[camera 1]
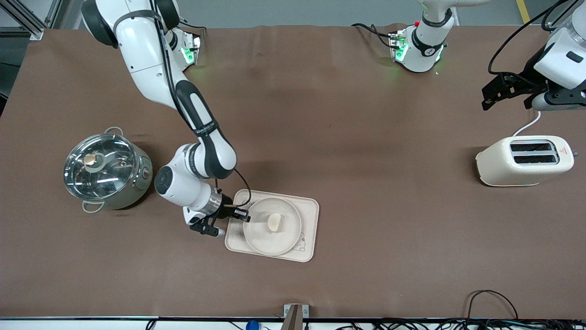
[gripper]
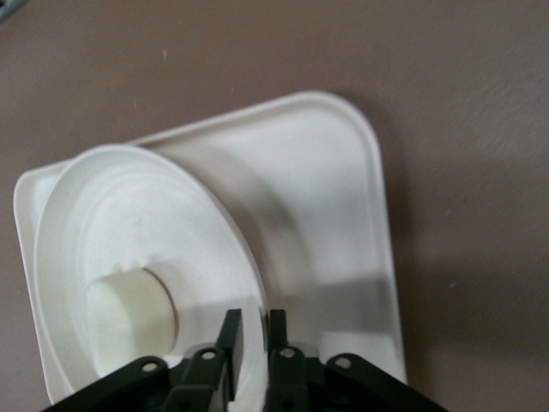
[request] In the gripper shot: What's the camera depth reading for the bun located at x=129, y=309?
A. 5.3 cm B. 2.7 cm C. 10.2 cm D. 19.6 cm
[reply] D. 19.6 cm
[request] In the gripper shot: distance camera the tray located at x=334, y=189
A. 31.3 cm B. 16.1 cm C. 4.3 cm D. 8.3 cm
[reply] B. 16.1 cm
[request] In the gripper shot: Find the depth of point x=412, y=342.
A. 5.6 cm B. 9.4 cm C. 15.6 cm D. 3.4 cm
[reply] C. 15.6 cm
